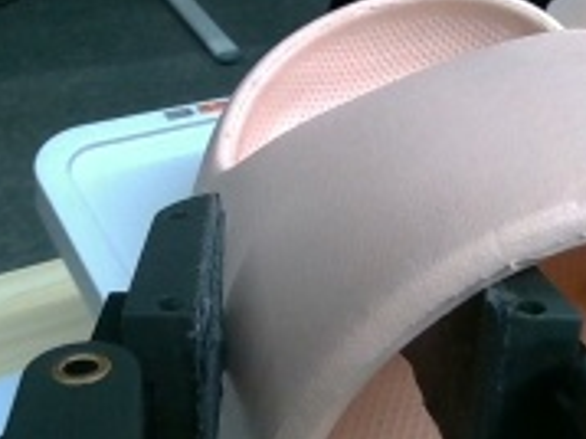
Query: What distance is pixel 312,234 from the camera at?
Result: 9.4 cm
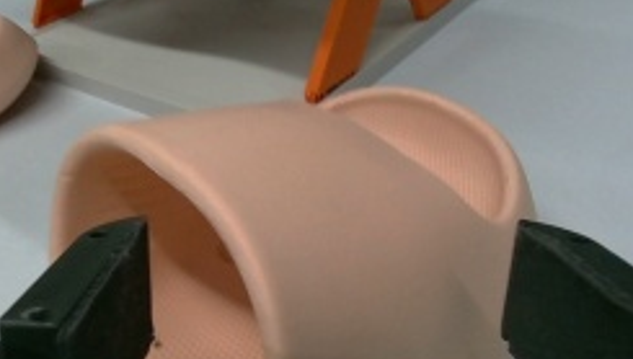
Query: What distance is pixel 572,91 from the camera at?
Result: 28.1 cm
